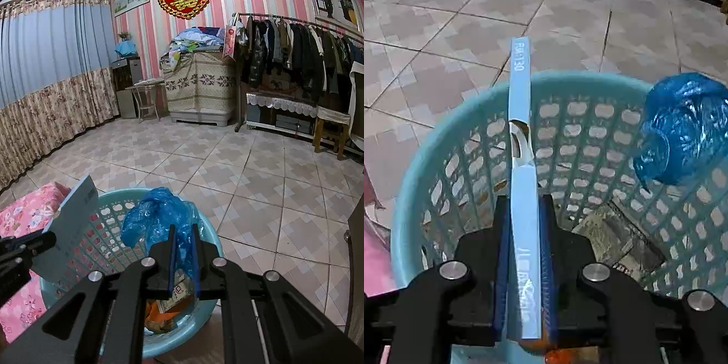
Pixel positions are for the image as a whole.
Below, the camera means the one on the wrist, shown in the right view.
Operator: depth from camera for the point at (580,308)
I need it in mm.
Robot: 71 millimeters
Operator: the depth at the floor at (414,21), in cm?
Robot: 115.7 centimeters
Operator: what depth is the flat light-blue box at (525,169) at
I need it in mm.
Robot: 114 millimeters
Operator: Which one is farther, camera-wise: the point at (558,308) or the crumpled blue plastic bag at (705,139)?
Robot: the crumpled blue plastic bag at (705,139)
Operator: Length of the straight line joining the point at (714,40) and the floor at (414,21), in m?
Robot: 1.336 meters
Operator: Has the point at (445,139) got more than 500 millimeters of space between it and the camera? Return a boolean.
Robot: false
